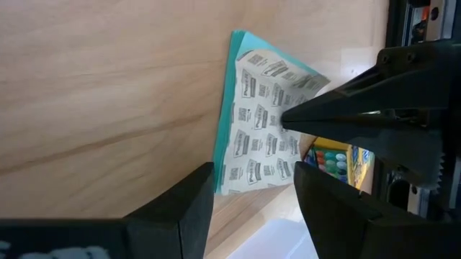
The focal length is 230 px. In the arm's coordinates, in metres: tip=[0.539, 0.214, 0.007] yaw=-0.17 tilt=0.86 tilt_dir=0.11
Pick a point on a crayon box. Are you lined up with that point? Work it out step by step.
Crayon box: pixel (331, 160)
Where the gripper would land if lowered vertically: (230, 164)
Error right in the image ≈ 0.101 m
Error up in the image ≈ -0.016 m
Image right, in the arm's axes = (cos(yaw), sin(yaw)) = (cos(-0.17), sin(-0.17)) = (0.986, -0.169)
Image up, in the arm's axes = (-sin(yaw), cos(yaw)) = (0.169, 0.986)
Move = error right * image right + error up * image up = 0.101 * (0.986, -0.169) + (-0.016) * (0.169, 0.986) = (0.097, -0.033) m
New position = tip + move = (0.539, 0.214) + (0.097, -0.033) = (0.636, 0.181) m
Distance to move = sqrt(0.097^2 + (-0.033)^2) = 0.102 m
Lined up (within 0.02 m)? 0.102 >= 0.02, so no
